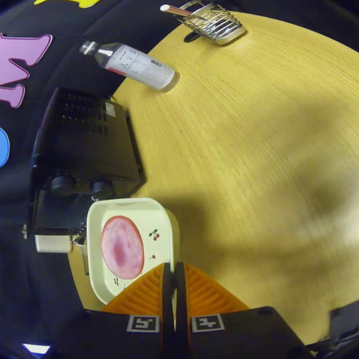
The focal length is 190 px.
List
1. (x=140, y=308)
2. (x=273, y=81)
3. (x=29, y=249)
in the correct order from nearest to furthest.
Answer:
(x=140, y=308) → (x=273, y=81) → (x=29, y=249)

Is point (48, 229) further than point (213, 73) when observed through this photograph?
Yes

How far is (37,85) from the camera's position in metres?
0.446

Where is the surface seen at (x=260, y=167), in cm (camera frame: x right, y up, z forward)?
(9.0, 1.6, 19.9)

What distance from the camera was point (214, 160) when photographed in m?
0.241

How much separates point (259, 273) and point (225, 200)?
109mm

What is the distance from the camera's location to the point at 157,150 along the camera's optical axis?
1.055 ft

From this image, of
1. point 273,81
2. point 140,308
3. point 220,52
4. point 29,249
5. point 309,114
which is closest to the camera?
point 140,308

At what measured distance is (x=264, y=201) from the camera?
0.627 ft

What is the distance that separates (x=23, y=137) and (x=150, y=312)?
0.872 meters

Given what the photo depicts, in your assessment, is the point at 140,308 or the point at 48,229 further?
the point at 48,229

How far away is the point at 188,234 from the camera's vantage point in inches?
10.15

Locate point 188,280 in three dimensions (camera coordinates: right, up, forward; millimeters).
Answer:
(7, -77, 110)

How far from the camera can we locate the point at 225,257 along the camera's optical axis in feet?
0.707

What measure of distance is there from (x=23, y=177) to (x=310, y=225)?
1.116 metres

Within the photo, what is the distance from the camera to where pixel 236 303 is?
79mm

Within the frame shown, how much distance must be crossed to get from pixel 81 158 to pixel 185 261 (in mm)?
228

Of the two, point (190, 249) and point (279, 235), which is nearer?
point (279, 235)

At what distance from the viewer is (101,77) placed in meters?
0.548

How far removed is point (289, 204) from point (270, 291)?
118 millimetres

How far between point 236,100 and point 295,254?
223 mm

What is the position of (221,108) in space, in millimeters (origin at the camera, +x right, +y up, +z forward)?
(57, 111, 240)

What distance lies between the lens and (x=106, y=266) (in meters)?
0.213
